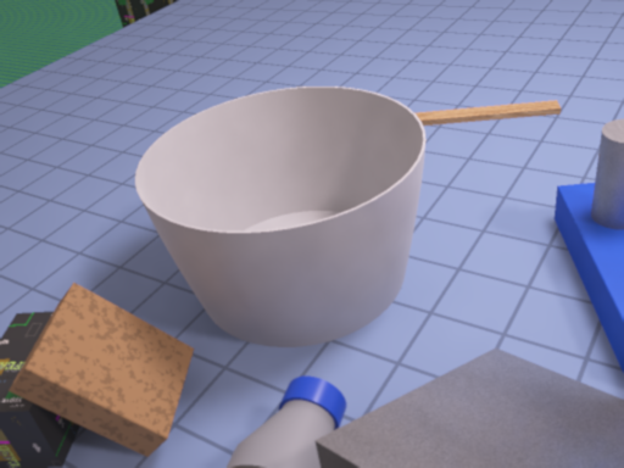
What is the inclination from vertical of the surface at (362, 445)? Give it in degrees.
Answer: 60
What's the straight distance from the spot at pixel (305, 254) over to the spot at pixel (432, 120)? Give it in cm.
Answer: 29.4
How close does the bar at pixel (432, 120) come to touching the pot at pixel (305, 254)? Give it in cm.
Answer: 13.9
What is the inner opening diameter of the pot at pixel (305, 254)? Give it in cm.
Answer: 16.5
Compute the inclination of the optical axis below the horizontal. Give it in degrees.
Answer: 35
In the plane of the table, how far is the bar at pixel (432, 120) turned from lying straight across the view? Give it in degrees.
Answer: 5
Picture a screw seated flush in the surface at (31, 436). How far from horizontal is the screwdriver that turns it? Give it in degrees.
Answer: 0
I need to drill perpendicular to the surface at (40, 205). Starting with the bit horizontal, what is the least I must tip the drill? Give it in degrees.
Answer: 90
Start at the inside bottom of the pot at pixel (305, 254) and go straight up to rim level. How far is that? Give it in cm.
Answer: 9.1
